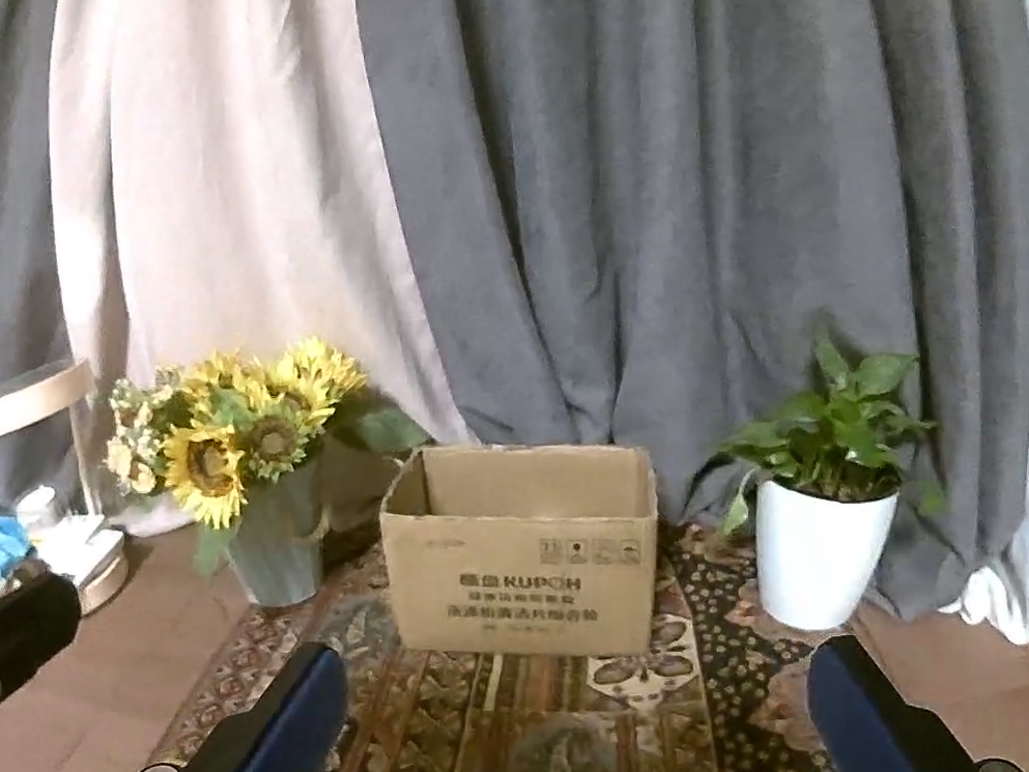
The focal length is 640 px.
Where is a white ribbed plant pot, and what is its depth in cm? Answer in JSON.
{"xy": [815, 549], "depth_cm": 54.2}
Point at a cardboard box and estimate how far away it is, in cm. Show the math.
Pixel: (510, 549)
Edge pixels: (384, 550), (655, 550)
Size in the image = 655 − 384 = 271 px
Physical size ≈ 22.6 cm
Depth = focal length × physical size ÷ size in the image = 640 × 22.6 ÷ 271 = 53.4 cm
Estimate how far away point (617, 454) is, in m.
0.632
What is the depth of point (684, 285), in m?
0.571
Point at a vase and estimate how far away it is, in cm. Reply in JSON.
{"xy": [274, 549], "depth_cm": 58.9}
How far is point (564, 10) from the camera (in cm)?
49.5
